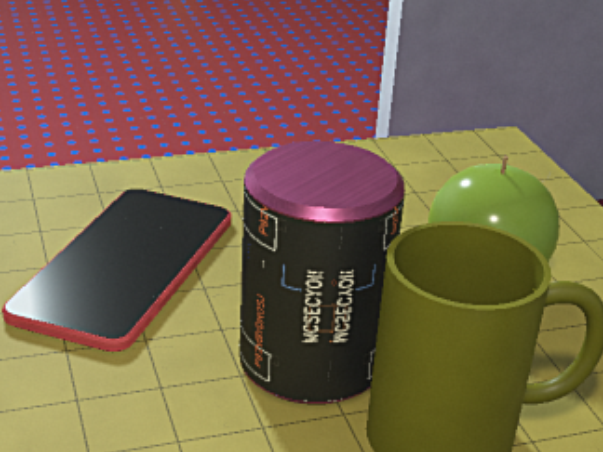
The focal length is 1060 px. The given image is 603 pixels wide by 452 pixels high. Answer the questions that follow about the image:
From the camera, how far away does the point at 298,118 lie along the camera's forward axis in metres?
2.763

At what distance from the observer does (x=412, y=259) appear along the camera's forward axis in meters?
0.479

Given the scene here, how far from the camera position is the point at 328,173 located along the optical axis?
1.594 feet

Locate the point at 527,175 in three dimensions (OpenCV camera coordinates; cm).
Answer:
(12.6, -2.8, 59.2)

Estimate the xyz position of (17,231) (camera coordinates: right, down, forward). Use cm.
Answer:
(-17.0, 0.4, 63.8)

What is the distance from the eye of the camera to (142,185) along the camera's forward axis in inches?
27.45

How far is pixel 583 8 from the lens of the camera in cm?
218.8

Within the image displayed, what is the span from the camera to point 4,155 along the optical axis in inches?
98.09

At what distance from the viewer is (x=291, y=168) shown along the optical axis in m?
0.489

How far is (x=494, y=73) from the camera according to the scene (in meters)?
2.202

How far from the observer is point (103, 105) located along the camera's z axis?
2.763 metres
